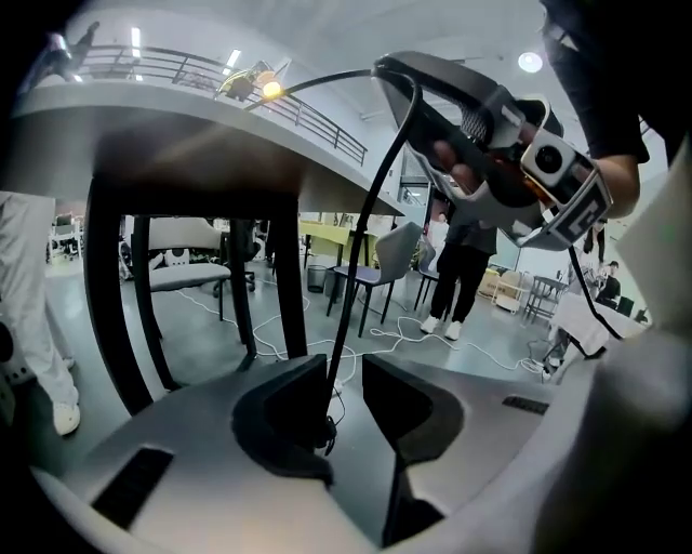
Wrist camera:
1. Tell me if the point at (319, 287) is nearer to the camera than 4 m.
Yes.
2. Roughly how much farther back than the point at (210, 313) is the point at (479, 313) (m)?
Depth difference is 0.85 m.
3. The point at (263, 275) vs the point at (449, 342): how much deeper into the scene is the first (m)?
Around 0.92 m, I think.
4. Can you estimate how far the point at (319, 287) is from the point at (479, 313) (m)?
Just about 2.17 m.
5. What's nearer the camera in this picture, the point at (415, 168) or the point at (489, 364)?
Closer: the point at (489, 364)
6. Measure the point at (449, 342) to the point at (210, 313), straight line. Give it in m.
It's about 1.89 m.
